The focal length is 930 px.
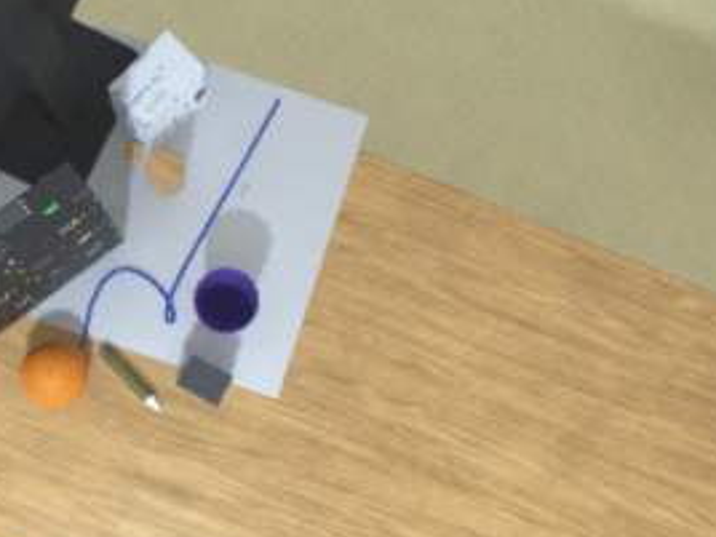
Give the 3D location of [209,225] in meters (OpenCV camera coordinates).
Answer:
(-0.193, -0.056, 1.201)

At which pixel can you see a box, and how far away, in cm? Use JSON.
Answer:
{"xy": [158, 92], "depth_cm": 106.4}

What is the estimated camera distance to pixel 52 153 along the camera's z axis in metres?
1.170

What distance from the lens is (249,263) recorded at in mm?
1211

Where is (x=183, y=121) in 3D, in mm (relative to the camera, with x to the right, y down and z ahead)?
(-229, -192, 1211)

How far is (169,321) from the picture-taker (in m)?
1.180

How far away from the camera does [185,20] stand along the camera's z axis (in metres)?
1.899

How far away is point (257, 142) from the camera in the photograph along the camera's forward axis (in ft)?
4.015

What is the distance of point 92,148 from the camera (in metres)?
1.180

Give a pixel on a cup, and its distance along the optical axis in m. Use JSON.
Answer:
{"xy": [225, 300], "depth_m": 1.197}

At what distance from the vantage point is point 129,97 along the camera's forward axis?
1.057 meters

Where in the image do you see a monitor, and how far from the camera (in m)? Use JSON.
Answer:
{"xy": [6, 33], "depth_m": 0.898}

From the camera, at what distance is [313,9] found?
6.387 feet
